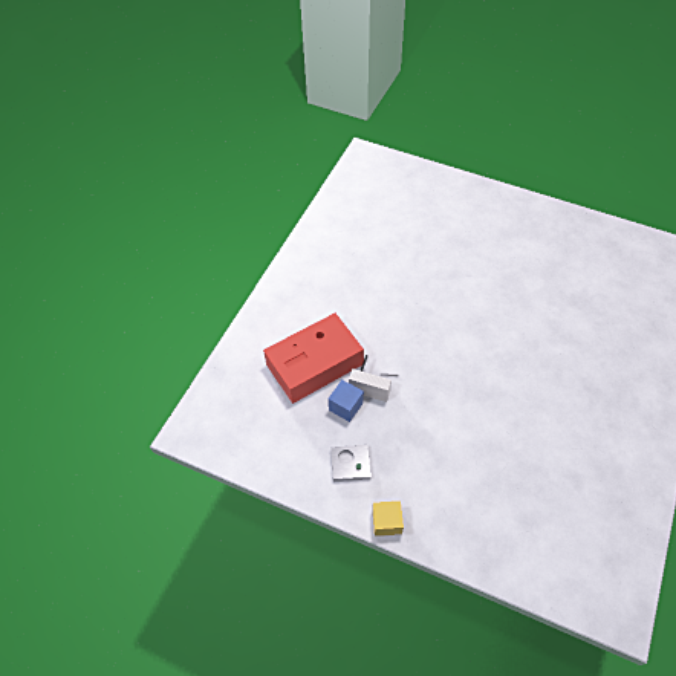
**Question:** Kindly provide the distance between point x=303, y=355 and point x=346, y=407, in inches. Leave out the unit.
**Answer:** 5.2

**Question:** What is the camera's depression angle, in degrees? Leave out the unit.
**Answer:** 56

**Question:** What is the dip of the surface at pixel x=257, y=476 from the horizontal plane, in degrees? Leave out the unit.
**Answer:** 0

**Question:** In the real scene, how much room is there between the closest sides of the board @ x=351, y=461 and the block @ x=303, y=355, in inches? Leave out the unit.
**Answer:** 4.6

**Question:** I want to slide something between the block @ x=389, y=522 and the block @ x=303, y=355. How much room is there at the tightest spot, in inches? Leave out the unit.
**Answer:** 9.8

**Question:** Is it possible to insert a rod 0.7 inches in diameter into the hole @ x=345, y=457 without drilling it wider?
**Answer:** yes

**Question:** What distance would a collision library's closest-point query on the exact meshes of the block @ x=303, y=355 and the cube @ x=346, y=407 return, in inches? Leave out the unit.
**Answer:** 1.1

